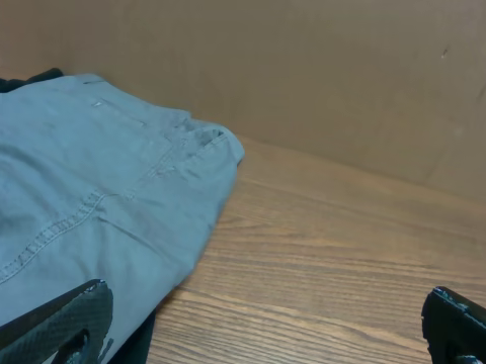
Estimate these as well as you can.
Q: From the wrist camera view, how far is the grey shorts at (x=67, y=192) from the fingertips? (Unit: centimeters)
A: ~23.6 cm
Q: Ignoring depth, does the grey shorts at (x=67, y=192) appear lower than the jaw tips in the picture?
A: no
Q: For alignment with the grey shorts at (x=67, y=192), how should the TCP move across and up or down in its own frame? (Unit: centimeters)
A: left: 16.3 cm, then down: 5.1 cm
